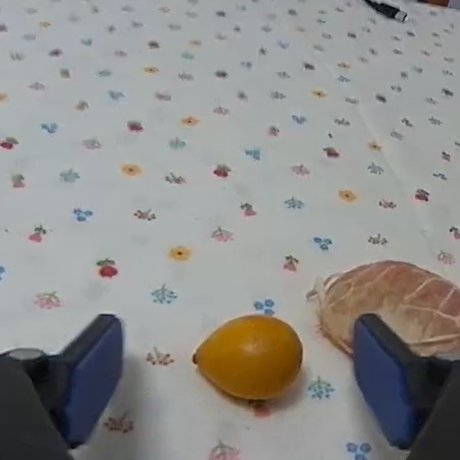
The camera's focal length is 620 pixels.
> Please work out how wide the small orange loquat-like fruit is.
26 mm.
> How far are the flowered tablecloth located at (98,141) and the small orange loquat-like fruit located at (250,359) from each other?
130 mm.
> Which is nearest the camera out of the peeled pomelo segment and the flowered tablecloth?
The peeled pomelo segment.
